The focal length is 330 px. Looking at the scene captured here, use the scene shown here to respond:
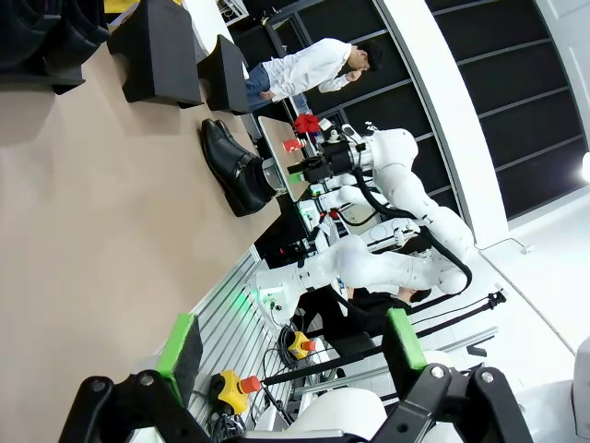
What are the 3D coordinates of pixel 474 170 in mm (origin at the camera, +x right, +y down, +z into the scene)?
(2308, -722, 3835)

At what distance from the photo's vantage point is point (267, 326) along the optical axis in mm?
1075

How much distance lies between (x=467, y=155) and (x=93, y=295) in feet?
14.32

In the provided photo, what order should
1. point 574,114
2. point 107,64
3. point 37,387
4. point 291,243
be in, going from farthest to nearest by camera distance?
point 574,114
point 291,243
point 107,64
point 37,387

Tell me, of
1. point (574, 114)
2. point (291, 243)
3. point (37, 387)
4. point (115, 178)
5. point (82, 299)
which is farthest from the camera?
point (574, 114)

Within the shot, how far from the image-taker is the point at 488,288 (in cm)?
317.5

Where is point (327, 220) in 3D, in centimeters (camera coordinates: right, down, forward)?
(27.4, -5.3, 275.9)

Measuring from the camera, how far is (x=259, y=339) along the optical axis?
3.270 feet

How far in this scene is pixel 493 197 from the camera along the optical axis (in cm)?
384.3

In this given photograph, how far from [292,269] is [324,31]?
13.491 feet

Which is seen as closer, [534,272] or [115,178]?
[115,178]

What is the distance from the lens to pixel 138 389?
9.4cm

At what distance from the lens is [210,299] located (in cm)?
83.1

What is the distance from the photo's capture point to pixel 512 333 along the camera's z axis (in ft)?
7.98

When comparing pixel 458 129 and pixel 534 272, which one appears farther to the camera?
pixel 458 129

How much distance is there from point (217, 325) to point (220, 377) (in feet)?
0.49

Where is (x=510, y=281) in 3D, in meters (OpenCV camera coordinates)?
(2.294, 0.579, 3.016)

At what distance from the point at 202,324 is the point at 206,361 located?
0.298 ft

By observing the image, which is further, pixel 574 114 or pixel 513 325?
pixel 574 114

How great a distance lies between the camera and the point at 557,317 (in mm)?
2244

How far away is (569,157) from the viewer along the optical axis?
349.8cm

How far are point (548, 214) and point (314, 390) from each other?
14.508 feet

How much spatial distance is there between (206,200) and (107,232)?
33.1 cm
